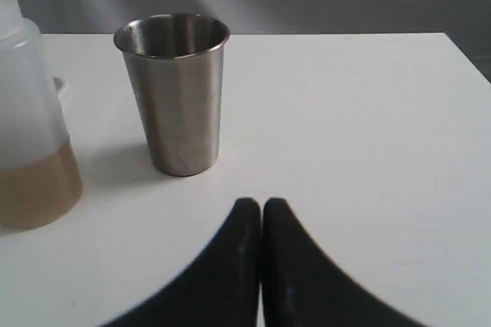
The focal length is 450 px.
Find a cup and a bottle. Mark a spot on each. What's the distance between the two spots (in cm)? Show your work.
Cup: pixel (175, 97), depth: about 34.6 cm
Bottle: pixel (7, 112), depth: about 28.7 cm
Offset across the image: about 9.7 cm
Depth offset = 34.6 - 28.7 = 5.9 cm
Total distance = sqrt(offset across the image^2 + depth offset^2) = sqrt(9.7^2 + 5.9^2) = 11.4 cm
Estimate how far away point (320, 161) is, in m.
0.430
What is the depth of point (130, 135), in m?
0.451
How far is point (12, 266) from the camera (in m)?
0.313
